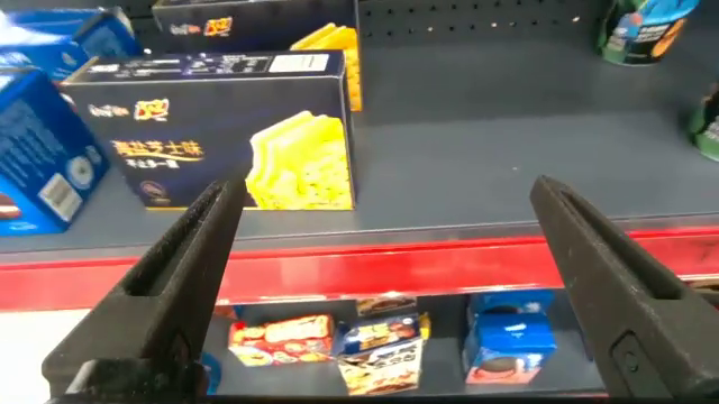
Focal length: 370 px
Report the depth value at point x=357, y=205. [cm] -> 27.0 centimetres
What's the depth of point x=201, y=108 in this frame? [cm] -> 20.9 centimetres
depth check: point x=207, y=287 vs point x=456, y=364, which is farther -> point x=456, y=364
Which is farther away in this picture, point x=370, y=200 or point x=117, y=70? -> point x=370, y=200
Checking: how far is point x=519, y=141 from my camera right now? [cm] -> 30.9 centimetres
